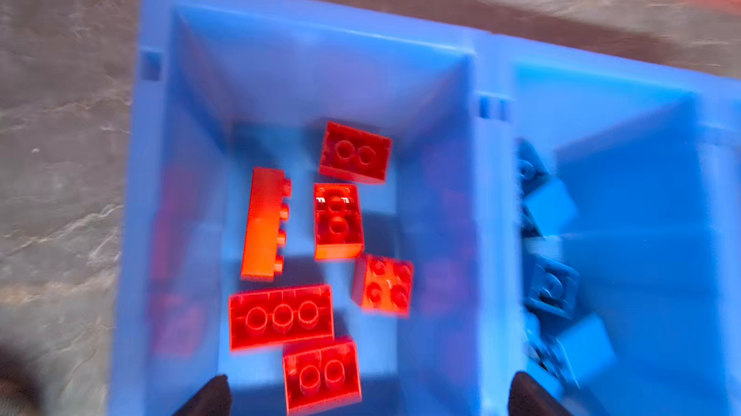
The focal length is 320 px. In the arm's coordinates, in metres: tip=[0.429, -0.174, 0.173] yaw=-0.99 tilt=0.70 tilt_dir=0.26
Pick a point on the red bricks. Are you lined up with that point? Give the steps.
Red bricks: pixel (281, 317)
Going straight down, the gripper lands at: (324, 327)
Offset right in the picture ≈ -0.027 m
Offset up in the picture ≈ 0.007 m
Picture right, in the arm's axes = (cos(yaw), sin(yaw)) = (cos(-0.99), sin(-0.99)) = (0.549, -0.836)
Picture up, in the arm's axes = (-sin(yaw), cos(yaw)) = (0.836, 0.549)
Move = offset right * picture right + offset up * picture up = -0.027 * (0.549, -0.836) + 0.007 * (0.836, 0.549) = (-0.009, 0.026) m
Goal = tip + move = (0.429, -0.174) + (-0.009, 0.026) = (0.420, -0.148) m
Distance to move = sqrt((-0.009)^2 + 0.026^2) = 0.028 m
Lined up (within 0.02 m)? 0.028 >= 0.02, so no
